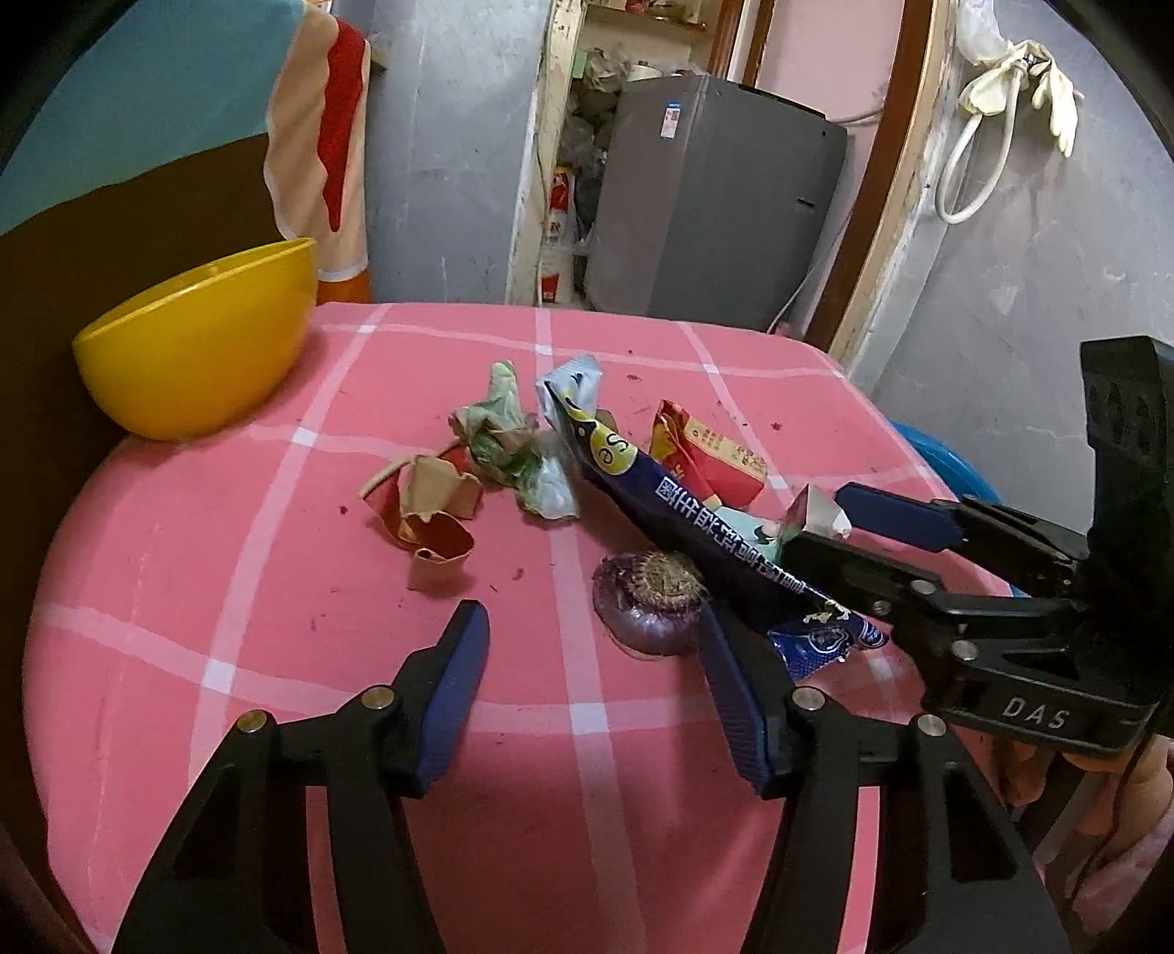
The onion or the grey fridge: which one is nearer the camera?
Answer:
The onion.
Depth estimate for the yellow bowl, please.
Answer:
About 12.8 cm.
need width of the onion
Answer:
About 3.4 cm.
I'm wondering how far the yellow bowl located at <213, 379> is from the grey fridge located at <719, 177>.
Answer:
About 111.6 cm.
